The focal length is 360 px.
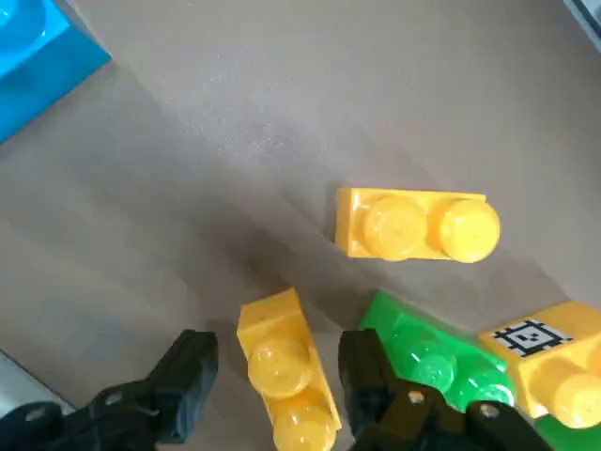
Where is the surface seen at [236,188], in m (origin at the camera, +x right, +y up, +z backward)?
(-0.035, 0.021, -0.189)

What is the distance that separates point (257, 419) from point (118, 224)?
0.131 meters

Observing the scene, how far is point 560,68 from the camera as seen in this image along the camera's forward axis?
0.199 m

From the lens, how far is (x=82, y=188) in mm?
182

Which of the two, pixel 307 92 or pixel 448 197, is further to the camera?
pixel 307 92

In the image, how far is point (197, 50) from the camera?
0.180 m

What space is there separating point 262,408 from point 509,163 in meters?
0.195

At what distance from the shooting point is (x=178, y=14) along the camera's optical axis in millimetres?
177

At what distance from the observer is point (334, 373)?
20.6cm

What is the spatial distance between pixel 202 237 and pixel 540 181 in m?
0.191

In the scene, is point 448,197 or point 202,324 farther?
point 202,324

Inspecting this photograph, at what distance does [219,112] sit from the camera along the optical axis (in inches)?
7.24

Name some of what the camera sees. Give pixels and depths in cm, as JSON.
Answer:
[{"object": "yellow block", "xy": [284, 370], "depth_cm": 14.6}]

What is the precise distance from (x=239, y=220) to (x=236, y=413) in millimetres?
109

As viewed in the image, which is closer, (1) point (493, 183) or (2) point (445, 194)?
(2) point (445, 194)

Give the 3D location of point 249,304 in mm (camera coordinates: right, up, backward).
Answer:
(-29, -40, -194)

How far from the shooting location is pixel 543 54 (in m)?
0.197

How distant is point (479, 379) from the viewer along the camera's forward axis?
157 millimetres
